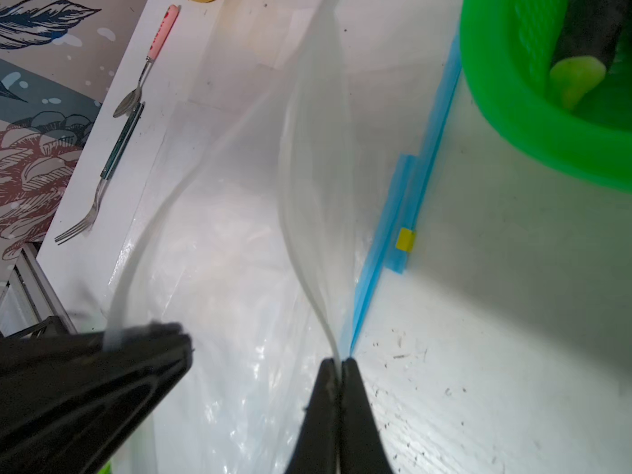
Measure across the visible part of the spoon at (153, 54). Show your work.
Physical size ≈ 17.1 cm
Edges: (123, 114), (178, 7)
Apparent size = √((178 - 123)² + (114 - 7)²) = 120 px
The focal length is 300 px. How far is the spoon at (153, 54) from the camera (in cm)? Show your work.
Depth = focal length · physical size / apparent size = 300 · 17.1 / 120 = 42.8 cm
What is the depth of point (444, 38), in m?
0.232
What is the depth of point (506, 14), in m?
0.121
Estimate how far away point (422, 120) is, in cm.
22.6
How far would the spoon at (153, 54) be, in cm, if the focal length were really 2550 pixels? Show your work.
Depth = focal length · physical size / apparent size = 2550 · 17.1 / 120 = 363.4 cm
